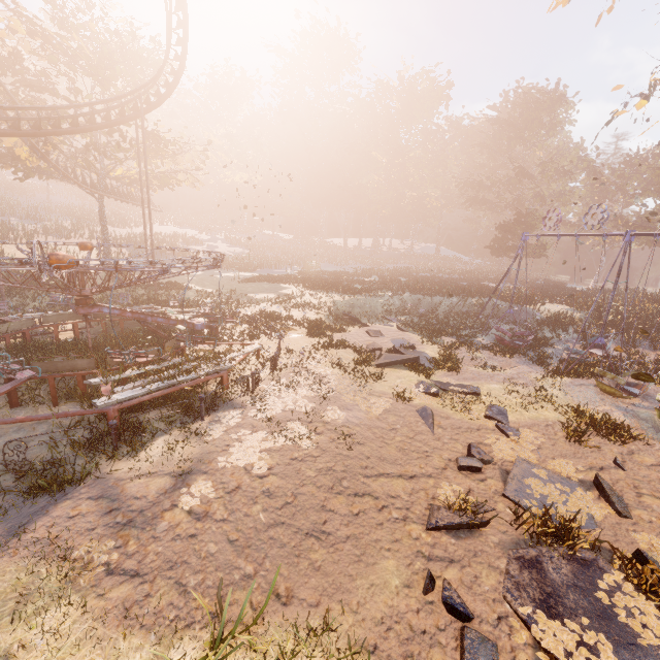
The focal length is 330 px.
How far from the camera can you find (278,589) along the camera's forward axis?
5.00 meters

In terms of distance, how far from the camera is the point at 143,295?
21.1 metres

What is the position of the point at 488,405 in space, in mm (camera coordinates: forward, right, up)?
(11141, 5344, -2559)

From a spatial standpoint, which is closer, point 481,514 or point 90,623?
point 90,623

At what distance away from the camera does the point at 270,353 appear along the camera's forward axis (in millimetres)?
14164

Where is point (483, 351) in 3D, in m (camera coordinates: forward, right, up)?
(17.28, 8.02, -1.11)

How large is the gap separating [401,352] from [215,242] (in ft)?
148

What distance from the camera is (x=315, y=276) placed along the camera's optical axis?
35.7 meters

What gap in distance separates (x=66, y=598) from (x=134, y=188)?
4019 cm

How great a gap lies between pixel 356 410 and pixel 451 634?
5785mm

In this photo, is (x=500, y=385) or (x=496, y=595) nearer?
(x=496, y=595)

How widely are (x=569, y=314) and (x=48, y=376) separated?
3036cm

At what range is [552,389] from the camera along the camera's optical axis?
1302 centimetres

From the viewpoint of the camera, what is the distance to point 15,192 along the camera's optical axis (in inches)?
2127

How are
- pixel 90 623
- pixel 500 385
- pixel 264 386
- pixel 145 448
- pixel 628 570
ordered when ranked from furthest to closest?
pixel 500 385 → pixel 264 386 → pixel 145 448 → pixel 628 570 → pixel 90 623

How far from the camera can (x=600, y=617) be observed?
4.73m

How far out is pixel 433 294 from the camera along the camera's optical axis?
93.5 feet

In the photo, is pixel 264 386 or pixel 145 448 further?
pixel 264 386

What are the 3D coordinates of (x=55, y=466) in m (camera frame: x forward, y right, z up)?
(6.53, -5.44, -2.70)

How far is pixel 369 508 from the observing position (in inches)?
259

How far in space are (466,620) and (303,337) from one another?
13.0m

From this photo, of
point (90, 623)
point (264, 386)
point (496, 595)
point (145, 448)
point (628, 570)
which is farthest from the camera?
point (264, 386)

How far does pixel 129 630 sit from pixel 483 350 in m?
17.6
